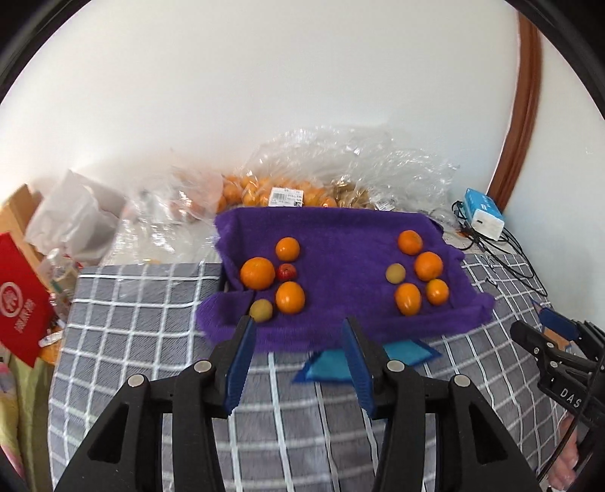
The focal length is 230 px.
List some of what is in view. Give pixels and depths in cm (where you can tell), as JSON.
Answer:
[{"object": "yellow-green fruit", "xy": [396, 273], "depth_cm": 28.3}, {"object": "purple towel", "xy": [340, 242], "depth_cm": 34.5}, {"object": "small red fruit", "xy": [286, 271], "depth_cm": 27.7}, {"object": "red bag", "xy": [23, 303]}]

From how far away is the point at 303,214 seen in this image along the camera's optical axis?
1.144 feet

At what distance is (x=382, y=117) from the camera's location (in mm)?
393

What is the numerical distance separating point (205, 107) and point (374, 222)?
0.383 meters

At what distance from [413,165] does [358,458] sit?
0.471m

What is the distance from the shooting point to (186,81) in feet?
0.988

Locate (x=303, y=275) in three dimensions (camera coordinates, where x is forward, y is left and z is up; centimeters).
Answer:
(29.4, -0.6, -1.6)

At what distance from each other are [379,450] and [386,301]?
0.577 feet

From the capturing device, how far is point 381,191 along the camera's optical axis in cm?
39.5

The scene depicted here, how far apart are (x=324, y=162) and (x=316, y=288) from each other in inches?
10.07

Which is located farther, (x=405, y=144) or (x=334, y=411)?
(x=405, y=144)

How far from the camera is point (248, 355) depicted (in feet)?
0.299

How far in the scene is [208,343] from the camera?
0.220 metres

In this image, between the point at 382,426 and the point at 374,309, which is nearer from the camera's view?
the point at 382,426

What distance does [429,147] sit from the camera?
17.20 inches

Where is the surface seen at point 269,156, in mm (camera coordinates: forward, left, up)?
(386, 53, 191)

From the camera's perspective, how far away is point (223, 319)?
0.207 meters

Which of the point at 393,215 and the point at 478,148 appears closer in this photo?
the point at 393,215
